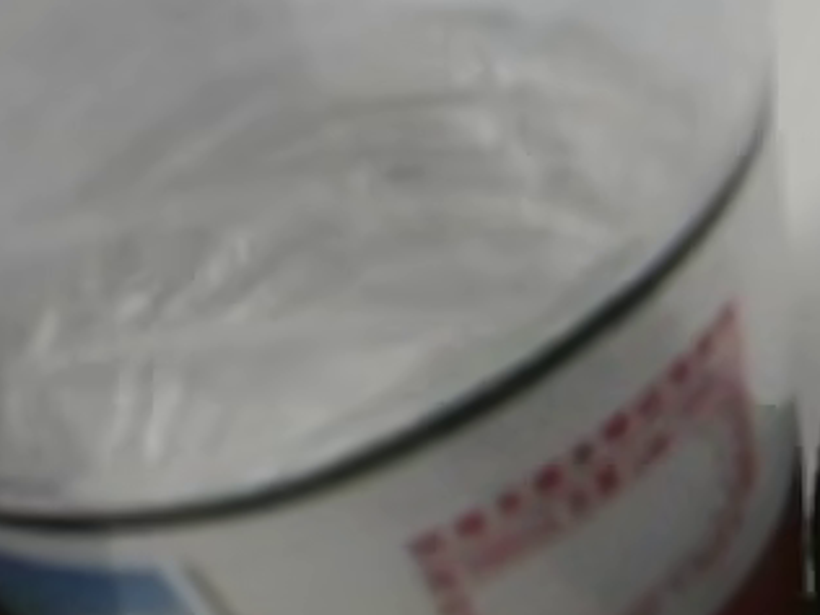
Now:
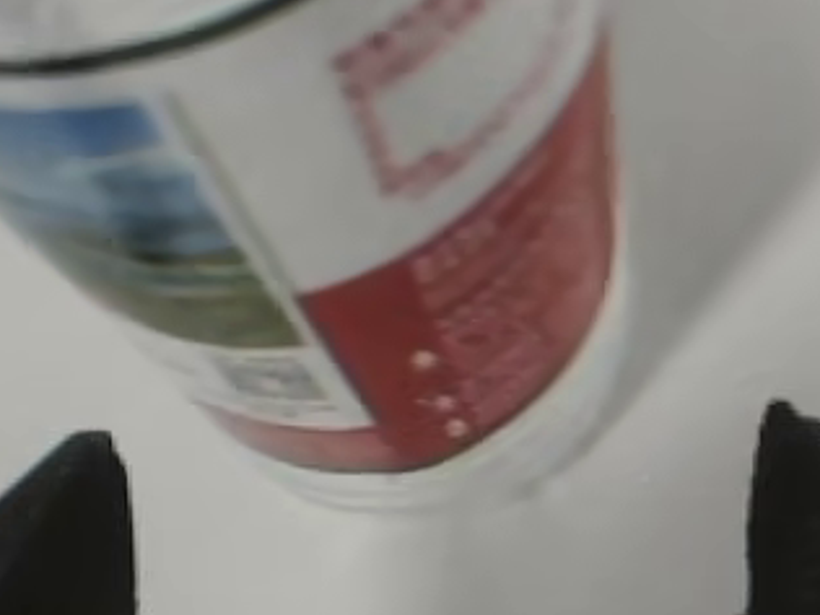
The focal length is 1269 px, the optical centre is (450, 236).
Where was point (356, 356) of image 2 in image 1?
out of view
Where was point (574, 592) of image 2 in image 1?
out of view
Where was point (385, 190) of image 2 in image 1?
out of view
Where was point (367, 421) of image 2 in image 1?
out of view
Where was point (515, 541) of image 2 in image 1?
out of view
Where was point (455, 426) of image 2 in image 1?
out of view
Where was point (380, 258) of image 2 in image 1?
out of view
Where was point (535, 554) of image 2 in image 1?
out of view
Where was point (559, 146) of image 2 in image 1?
out of view
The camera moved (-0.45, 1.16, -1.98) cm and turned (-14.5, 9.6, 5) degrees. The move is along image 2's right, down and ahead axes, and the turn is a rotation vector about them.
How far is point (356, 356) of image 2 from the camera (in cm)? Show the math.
Same point in image 1: out of view, so can't triangulate
Depth ≈ 12.5 cm
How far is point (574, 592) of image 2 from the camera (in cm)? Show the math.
Same point in image 1: out of view, so can't triangulate
Depth ≈ 17.9 cm
